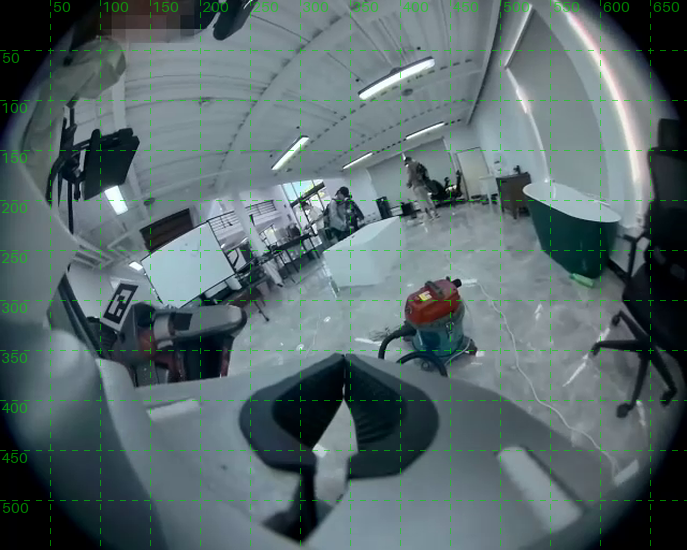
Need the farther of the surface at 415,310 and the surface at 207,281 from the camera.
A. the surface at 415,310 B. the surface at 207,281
B
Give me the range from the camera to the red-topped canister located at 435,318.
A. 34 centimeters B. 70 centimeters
B
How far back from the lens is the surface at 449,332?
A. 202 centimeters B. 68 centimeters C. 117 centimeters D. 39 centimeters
B
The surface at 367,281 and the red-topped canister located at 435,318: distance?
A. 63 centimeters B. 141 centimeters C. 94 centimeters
B
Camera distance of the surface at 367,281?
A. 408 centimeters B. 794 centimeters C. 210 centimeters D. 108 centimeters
C
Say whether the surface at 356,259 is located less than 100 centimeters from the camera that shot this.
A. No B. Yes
A
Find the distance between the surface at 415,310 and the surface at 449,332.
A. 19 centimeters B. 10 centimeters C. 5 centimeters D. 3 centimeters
A
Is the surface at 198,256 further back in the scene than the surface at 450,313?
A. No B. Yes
B
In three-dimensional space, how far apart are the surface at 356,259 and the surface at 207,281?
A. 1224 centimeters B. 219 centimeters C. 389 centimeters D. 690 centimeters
B
